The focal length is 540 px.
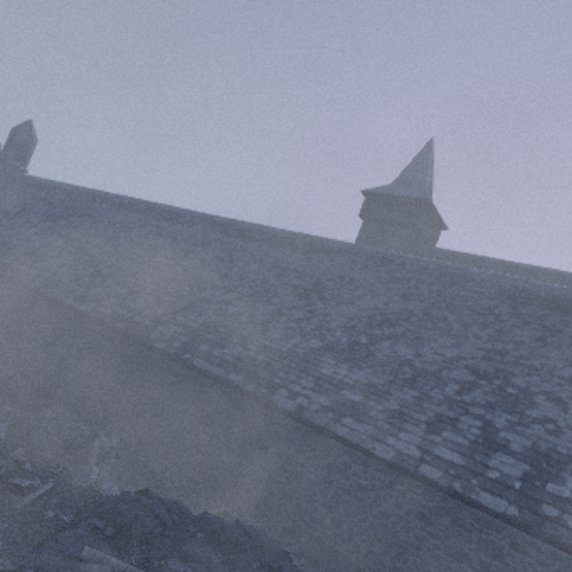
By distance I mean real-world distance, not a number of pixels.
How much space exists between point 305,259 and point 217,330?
570 cm

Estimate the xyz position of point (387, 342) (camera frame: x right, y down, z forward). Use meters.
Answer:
(2.74, 1.60, 15.62)

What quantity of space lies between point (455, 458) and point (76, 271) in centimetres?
1605

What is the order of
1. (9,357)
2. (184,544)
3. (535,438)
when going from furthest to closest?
(9,357)
(535,438)
(184,544)

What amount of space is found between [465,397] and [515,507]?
312 cm

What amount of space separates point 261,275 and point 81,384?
752cm

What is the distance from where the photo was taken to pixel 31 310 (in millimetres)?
20166

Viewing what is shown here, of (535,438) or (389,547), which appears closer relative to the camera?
(389,547)

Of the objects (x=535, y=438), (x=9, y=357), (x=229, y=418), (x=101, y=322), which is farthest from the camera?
(x=9, y=357)

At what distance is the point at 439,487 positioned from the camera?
11.3 metres

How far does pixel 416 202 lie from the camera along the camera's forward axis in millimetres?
33071

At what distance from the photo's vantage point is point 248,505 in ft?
43.7

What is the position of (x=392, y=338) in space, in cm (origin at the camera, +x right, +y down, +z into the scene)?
(290, 151, 1575)

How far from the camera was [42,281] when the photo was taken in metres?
20.7

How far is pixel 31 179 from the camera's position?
34666 mm

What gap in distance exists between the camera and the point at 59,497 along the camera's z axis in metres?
8.72

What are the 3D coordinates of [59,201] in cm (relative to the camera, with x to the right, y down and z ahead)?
(-1332, -497, 3008)

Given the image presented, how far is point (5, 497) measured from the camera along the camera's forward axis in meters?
8.11

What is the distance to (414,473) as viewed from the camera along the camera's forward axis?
37.9 ft

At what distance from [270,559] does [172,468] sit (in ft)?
14.4

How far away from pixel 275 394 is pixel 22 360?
11.3m

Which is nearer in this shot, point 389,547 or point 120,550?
point 120,550

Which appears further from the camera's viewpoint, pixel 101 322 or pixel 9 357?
pixel 9 357
